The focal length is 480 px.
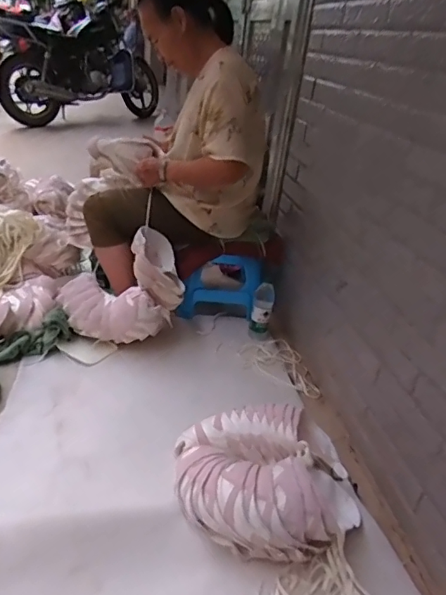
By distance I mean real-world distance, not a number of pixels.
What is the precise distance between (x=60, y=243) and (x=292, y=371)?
854mm

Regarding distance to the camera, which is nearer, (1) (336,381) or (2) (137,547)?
(2) (137,547)

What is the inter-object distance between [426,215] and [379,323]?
0.286 m

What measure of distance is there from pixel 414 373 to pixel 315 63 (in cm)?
108.0

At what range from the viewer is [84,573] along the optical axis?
2.929 ft

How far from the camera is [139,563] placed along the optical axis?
0.921 meters

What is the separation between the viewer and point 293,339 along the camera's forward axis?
5.284 feet

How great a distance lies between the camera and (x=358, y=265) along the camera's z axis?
120.7 centimetres

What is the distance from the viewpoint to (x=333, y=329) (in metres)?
1.339

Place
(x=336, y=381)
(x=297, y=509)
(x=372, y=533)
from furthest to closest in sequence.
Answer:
(x=336, y=381) → (x=372, y=533) → (x=297, y=509)

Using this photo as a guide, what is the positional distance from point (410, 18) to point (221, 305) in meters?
1.000

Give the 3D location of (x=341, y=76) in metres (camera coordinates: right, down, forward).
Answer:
(0.342, -0.638, 1.390)

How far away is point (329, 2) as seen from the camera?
4.804ft

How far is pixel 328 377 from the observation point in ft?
4.581

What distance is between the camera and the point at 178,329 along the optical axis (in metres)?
1.611

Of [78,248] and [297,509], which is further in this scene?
[78,248]

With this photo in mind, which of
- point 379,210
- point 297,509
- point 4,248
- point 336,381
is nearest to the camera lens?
point 297,509

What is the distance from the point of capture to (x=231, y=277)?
6.939 feet

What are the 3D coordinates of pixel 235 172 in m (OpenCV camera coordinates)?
(0.039, -0.364, 1.416)

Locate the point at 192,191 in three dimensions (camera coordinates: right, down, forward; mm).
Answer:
(-90, -317, 1453)

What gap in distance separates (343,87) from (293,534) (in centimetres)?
118.7

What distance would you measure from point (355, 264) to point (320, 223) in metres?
0.345

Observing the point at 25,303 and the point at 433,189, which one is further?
the point at 25,303
